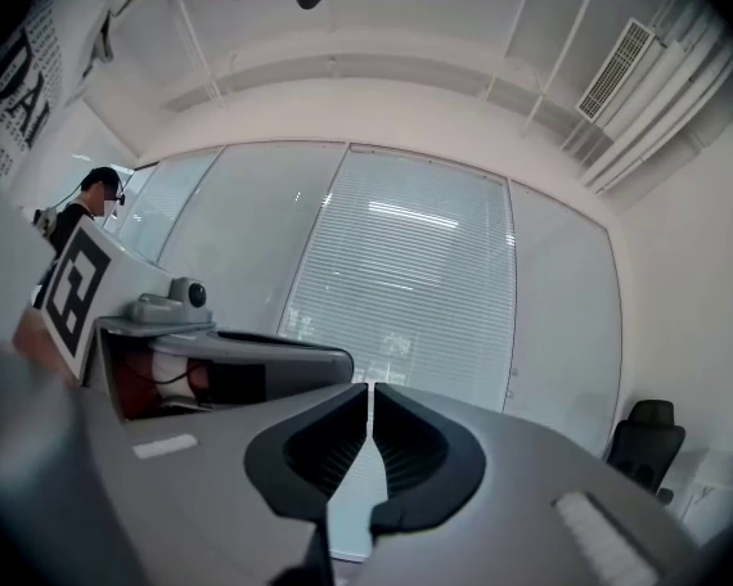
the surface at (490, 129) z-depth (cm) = 113.8
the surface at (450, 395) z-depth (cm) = 76.4
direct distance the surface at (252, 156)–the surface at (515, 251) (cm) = 178.5
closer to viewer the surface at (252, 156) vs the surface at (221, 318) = surface at (221, 318)
